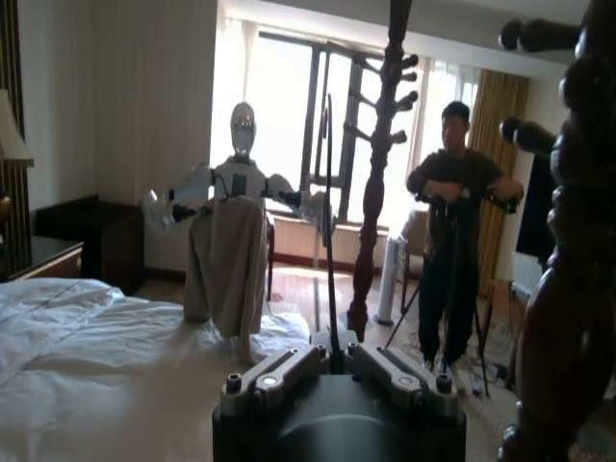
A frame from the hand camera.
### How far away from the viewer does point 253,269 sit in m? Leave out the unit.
1.31

